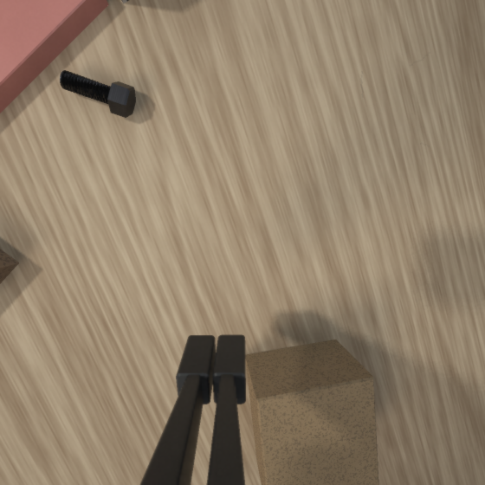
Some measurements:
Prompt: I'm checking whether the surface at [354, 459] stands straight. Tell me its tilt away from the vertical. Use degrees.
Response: Approx. 90°

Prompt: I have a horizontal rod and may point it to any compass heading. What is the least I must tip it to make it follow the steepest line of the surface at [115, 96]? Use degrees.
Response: Approx. 1°

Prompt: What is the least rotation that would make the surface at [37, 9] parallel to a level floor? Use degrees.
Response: Approx. 0°

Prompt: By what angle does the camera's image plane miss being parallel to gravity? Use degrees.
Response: Approx. 80°

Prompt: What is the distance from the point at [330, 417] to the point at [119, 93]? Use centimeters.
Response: Approx. 17.0 centimetres

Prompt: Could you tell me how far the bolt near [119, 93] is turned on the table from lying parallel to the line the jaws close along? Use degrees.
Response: Approx. 18°

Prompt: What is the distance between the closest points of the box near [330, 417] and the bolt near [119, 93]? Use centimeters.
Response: Approx. 13.5 centimetres

